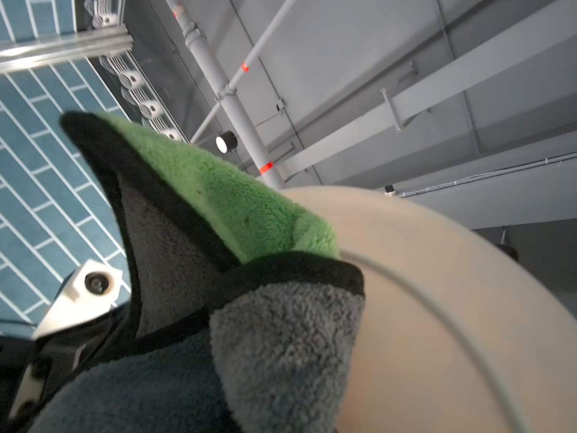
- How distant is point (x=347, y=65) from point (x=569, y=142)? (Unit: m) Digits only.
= 1.49
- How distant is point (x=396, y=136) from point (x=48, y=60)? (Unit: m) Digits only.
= 2.19
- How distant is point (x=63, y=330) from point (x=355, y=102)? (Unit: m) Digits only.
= 2.37
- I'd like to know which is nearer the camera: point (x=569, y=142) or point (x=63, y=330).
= point (x=63, y=330)
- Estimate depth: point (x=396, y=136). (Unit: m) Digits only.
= 2.14
